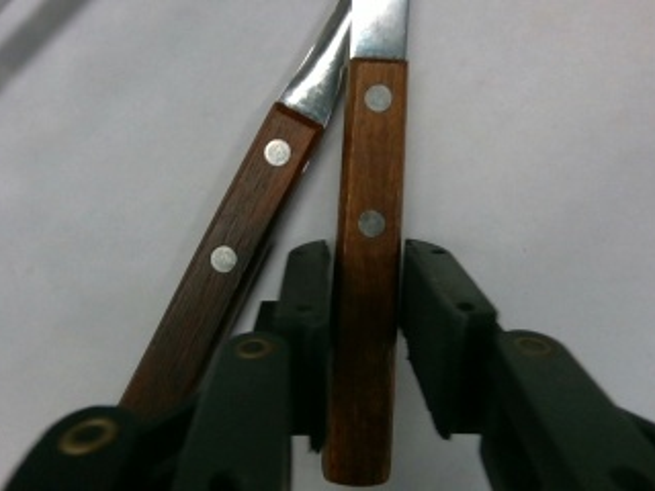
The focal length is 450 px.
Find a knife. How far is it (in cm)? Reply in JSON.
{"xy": [201, 311], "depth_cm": 10.1}
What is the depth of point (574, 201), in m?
0.109
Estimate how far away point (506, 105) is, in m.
0.108
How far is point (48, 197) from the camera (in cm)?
10.9
